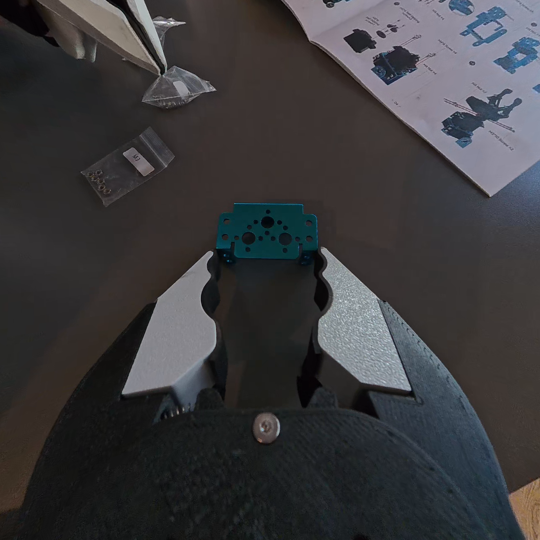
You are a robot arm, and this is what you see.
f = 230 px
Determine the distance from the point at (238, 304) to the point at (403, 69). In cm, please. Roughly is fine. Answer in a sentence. The distance separating the point at (238, 304) and the point at (403, 69) is roughly 25 cm.
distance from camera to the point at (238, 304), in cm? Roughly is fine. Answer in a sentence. The depth of the point at (238, 304) is 15 cm.
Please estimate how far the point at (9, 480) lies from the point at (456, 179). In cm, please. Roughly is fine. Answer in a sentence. Measured in 3D, the distance from the point at (9, 480) to the point at (456, 179) is 34 cm.
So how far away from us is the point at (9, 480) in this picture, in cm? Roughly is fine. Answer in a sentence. The distance from the camera to the point at (9, 480) is 12 cm.
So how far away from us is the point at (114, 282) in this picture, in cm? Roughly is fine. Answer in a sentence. The distance from the camera to the point at (114, 282) is 15 cm.
